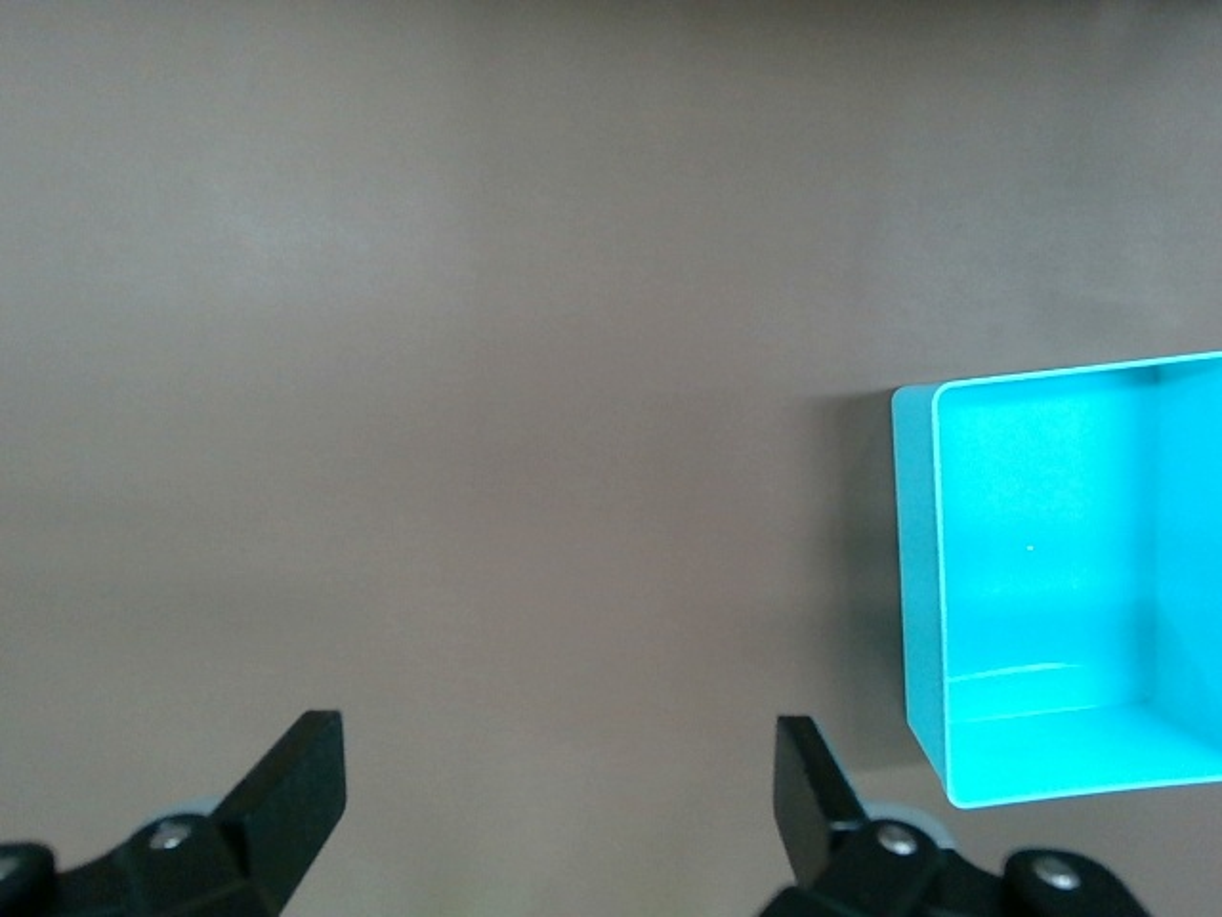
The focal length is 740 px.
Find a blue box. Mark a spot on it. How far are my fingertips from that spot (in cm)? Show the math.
Where the fingertips would meet: at (567, 730), depth ≈ 16.4 cm
Blue box: at (1058, 491), depth ≈ 61.6 cm
Forward = object depth - fingertip depth = 61.6 - 16.4 = 45.2 cm
Right of the fingertips ≈ 38.3 cm
Down from the fingertips ≈ -3.4 cm
Total distance = √(forward² + right² + down²) = √(45.2² + 38.3² + (-3.4)²) = 59.3 cm
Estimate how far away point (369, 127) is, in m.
0.566
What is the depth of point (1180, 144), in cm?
57.5
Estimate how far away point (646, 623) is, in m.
0.630
